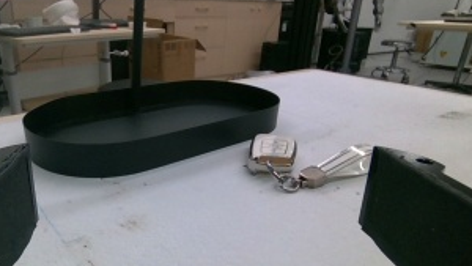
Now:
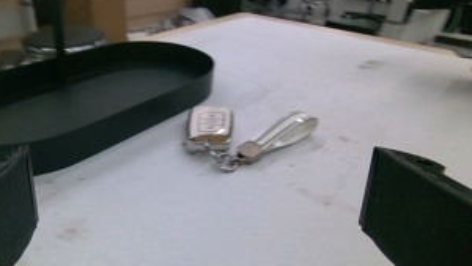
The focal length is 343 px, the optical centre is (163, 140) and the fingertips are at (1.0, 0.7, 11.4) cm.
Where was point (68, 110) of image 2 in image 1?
[137, 132]
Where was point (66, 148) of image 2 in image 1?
[133, 158]
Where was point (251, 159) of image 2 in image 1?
[314, 183]
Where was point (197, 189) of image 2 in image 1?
[257, 203]
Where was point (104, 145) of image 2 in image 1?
[169, 160]
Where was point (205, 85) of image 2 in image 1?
[268, 118]
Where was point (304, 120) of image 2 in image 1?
[369, 153]
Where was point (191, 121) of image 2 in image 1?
[253, 145]
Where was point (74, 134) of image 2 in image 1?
[143, 143]
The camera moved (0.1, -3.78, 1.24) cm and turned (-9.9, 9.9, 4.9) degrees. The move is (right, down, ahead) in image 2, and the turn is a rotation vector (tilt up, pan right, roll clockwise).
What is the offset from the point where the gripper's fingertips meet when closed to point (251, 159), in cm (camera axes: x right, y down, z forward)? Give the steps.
In image 1: (314, 183)
Lens distortion: small
Corrected for the turn = (314, 183) rotated by (9.9, -9.9, -4.9) degrees = (248, 113)
Parallax in y = 113 - 159 = -46 px
Pixels from centre = 113 - 140 = -27 px
Depth = (focal length * move down - pixels from centre * move ahead) / parallax = (343 * (-3.78) - (-27) * 1.24) / (-46) = (-1296.54 - (-33.48)) / (-46) = -1263.06 / (-46) = 27.5 cm
Right of the camera = (x - centre x) * depth / focal length = (251 - 163) * 27.5 / 343 = 7.1 cm
Down from the camera = (y - centre y) * depth / focal length = (159 - 140) * 27.5 / 343 = 1.5 cm
Offset = (right, down, depth) - fingertips = (7.1, 1.5, 27.5) - (1.0, 0.7, 11.4) = (6.1, 0.8, 16.1) cm
Between the fingers? no
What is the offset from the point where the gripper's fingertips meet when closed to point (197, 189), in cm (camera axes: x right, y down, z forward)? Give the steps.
In image 1: (257, 203)
Lens distortion: small
Corrected for the turn = (257, 203) rotated by (9.9, -9.9, -4.9) degrees = (197, 137)
Parallax in y = 137 - 189 = -52 px
Pixels from centre = 137 - 140 = -3 px
Depth = (focal length * move down - pixels from centre * move ahead) / parallax = (343 * (-3.78) - (-3) * 1.24) / (-52) = (-1296.54 - (-3.72)) / (-52) = -1292.82 / (-52) = 24.9 cm
Right of the camera = (x - centre x) * depth / focal length = (197 - 163) * 24.9 / 343 = 2.5 cm
Down from the camera = (y - centre y) * depth / focal length = (189 - 140) * 24.9 / 343 = 3.6 cm
Offset = (right, down, depth) - fingertips = (2.5, 3.6, 24.9) - (1.0, 0.7, 11.4) = (1.5, 2.9, 13.5) cm
Between the fingers? no
